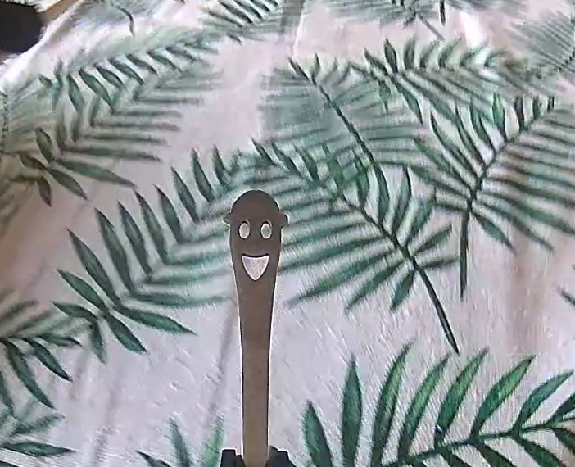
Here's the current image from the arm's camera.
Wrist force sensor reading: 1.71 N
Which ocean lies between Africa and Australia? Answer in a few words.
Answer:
The Indian Ocean
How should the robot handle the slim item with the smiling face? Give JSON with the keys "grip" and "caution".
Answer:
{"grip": "hold it firmly across its narrow part", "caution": "move slowly so that it does not twist or slip"}
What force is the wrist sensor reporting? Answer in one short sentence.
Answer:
The wrist sensor reports a force of 1.71 N.
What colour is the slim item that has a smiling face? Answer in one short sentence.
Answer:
It is a greyish brown.
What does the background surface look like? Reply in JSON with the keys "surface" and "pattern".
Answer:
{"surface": "pale cloth", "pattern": "green palm-like leaves"}
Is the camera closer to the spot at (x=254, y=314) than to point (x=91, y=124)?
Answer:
yes
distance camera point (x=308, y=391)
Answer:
approx. 0.158 metres
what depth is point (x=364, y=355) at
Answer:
approx. 0.164 metres
